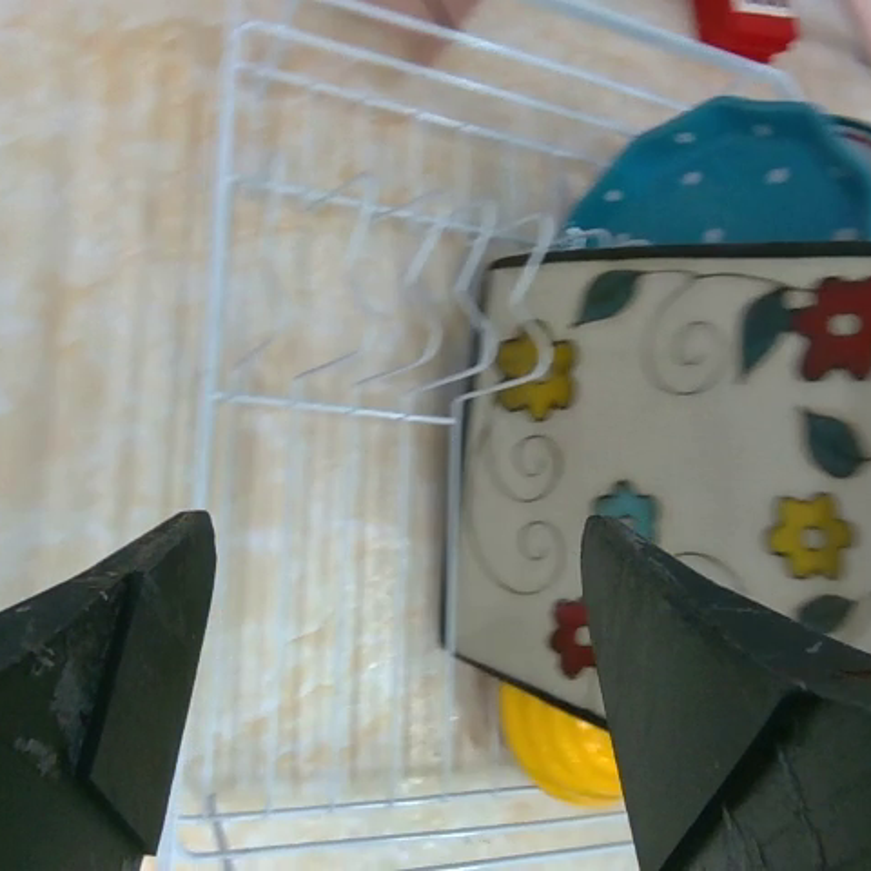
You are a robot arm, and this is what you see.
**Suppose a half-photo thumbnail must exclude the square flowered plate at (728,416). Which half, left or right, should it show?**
Left.

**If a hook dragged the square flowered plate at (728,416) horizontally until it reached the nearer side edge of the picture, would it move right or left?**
Right.

